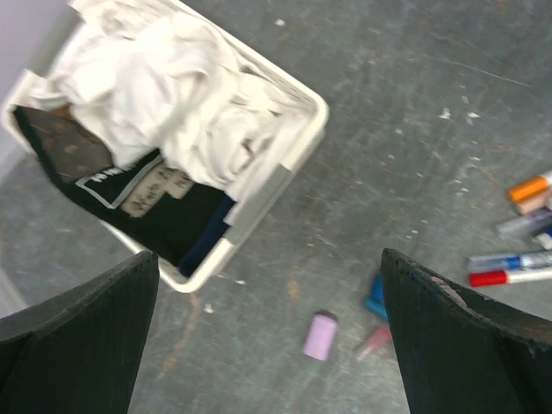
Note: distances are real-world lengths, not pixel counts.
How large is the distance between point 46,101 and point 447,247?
1.393ft

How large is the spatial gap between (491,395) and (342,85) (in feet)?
1.199

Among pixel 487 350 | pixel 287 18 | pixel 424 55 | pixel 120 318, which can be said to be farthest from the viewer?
pixel 287 18

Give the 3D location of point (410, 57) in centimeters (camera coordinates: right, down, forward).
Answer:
(13.5, -15.0, 38.4)

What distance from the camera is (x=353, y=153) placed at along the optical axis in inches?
15.35

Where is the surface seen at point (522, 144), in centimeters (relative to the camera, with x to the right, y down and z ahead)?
(22.8, -5.8, 35.3)

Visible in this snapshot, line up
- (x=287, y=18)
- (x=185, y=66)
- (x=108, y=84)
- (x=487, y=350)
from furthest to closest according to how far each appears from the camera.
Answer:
(x=287, y=18) → (x=108, y=84) → (x=185, y=66) → (x=487, y=350)

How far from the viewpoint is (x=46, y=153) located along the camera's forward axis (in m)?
0.347

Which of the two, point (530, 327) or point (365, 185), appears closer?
point (530, 327)

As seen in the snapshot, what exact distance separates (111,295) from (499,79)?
0.393 m

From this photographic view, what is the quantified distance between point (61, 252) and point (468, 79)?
1.626 ft

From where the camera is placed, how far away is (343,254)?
38.4 cm

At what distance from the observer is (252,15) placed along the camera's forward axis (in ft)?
1.413

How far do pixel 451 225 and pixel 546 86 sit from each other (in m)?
0.154

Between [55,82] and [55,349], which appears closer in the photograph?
[55,349]

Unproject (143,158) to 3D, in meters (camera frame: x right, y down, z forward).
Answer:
(-0.124, -0.045, 0.356)

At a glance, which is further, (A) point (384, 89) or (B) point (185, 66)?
(A) point (384, 89)

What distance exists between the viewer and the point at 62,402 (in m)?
0.080

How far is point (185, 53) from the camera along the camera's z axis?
0.311 m

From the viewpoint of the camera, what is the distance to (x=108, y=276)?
4.36 inches

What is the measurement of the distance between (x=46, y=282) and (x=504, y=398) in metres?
0.519

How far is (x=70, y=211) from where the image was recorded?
46.7 centimetres

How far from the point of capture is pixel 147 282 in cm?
13.4
